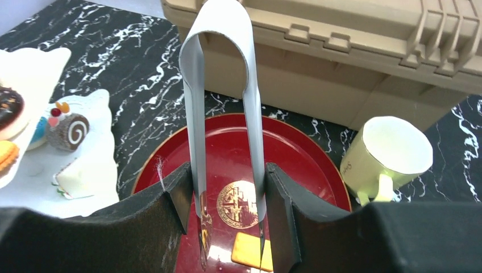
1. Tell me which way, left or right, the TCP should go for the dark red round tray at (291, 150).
That's right.
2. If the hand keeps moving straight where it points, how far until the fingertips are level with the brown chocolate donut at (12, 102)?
10.9cm in the pointing direction.
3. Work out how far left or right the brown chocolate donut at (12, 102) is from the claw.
22.4cm to the left, more or less.
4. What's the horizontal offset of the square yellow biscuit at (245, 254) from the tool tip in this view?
Looks like 1.3cm to the right.
